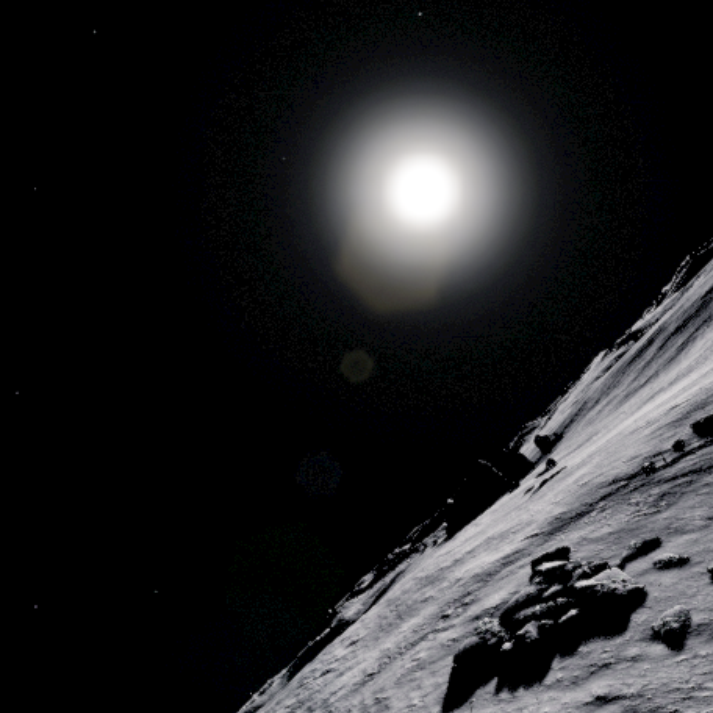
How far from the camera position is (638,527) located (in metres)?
15.1

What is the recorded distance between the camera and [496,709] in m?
9.69

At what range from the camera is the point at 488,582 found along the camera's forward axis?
1900 centimetres

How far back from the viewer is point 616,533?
1557 cm

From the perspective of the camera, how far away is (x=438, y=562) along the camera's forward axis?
36480 mm

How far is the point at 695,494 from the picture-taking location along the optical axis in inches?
596

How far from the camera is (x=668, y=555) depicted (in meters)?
12.0

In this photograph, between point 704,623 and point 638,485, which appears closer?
point 704,623

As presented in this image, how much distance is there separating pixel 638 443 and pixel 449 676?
58.2 ft

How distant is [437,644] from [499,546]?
10.1 metres

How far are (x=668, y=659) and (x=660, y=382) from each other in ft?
223

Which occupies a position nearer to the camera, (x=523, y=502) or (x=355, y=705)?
(x=355, y=705)

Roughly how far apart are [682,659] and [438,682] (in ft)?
21.4

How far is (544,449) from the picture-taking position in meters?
49.0

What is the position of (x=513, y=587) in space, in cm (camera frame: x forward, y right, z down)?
(1613, 527, 784)

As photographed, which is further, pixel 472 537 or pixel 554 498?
pixel 472 537

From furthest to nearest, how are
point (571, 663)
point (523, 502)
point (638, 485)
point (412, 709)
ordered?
point (523, 502)
point (638, 485)
point (412, 709)
point (571, 663)

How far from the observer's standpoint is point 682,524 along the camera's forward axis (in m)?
13.6

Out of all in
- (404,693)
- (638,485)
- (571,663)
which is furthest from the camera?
(638,485)

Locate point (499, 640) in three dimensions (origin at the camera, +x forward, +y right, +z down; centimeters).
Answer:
(1212, 366, 733)

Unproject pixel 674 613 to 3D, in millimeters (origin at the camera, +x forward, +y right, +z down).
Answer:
(9432, 6212, 5089)

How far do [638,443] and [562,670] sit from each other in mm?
18412

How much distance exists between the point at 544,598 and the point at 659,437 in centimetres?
1470
